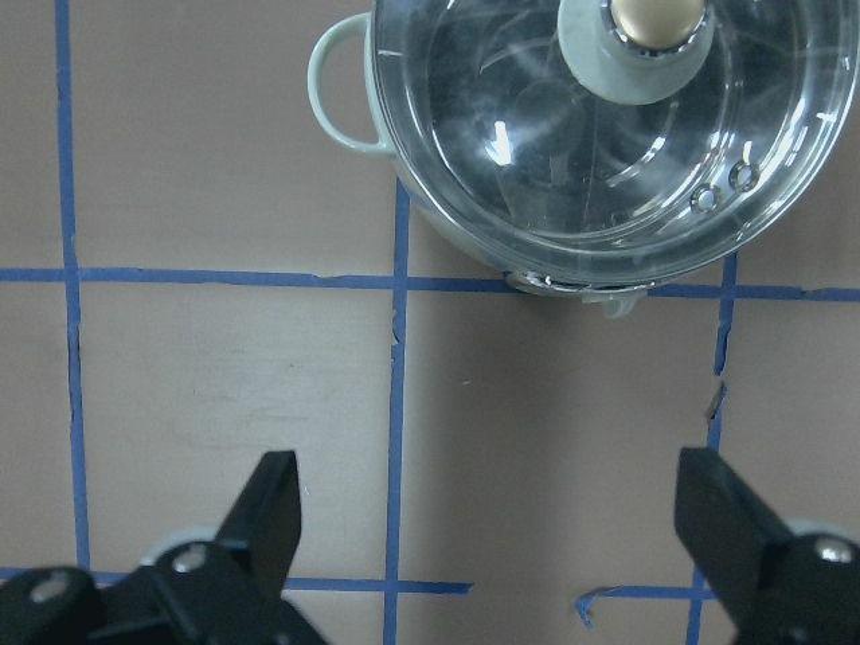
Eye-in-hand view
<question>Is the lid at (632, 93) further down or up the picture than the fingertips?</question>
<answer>Up</answer>
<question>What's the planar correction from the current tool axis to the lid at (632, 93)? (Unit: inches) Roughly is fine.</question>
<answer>Right by 3 inches, up by 4 inches</answer>
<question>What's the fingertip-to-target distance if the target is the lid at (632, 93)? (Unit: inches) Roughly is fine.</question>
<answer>Approx. 8 inches</answer>
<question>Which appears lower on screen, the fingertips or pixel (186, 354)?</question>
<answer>The fingertips</answer>
